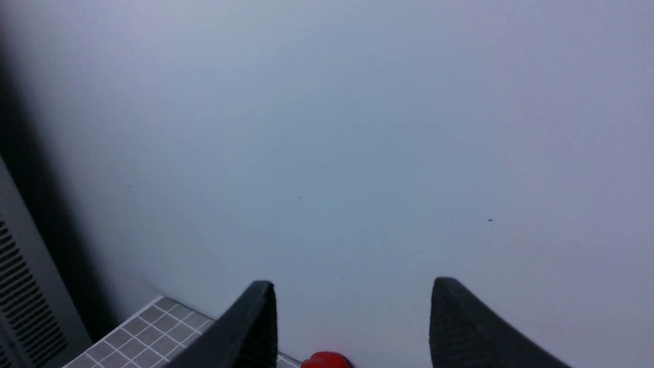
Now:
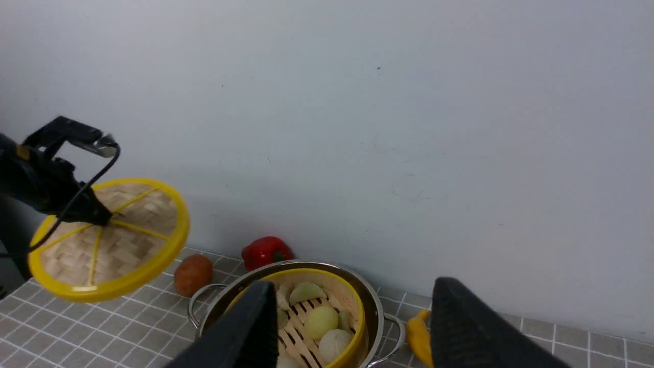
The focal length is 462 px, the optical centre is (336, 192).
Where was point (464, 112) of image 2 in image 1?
[612, 291]
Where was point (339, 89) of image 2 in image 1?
[445, 227]
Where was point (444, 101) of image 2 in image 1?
[585, 272]
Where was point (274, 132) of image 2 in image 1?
[360, 250]
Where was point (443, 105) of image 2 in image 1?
[583, 276]
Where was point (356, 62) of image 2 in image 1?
[472, 204]
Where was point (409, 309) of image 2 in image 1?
out of view
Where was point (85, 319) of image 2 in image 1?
out of view
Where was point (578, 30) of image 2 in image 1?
out of view
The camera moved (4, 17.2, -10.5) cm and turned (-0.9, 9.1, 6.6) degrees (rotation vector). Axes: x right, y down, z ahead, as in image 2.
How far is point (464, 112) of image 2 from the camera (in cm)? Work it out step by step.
Match in image 1: (612, 291)
Lens distortion: small
Without the rotation = (612, 291) rotated by (0.9, -9.1, -6.6) degrees = (528, 250)
Parallax in y = 250 - 112 = 138 px
Pixels from centre = 250 - 192 = 58 px
Depth = (focal length × move down - pixels from centre × move ahead) / parallax = (462 × 17.2 - 58 × (-10.5)) / 138 = (7946.4 - (-609)) / 138 = 8555.4 / 138 = 62.0 cm
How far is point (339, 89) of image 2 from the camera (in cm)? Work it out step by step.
Match in image 1: (445, 227)
Lens distortion: small
Without the rotation = (445, 227) rotated by (0.9, -9.1, -6.6) degrees = (373, 211)
Parallax in y = 211 - 89 = 122 px
Pixels from centre = 211 - 192 = 19 px
Depth = (focal length × move down - pixels from centre × move ahead) / parallax = (462 × 17.2 - 19 × (-10.5)) / 122 = (7946.4 - (-199.5)) / 122 = 8145.9 / 122 = 66.8 cm
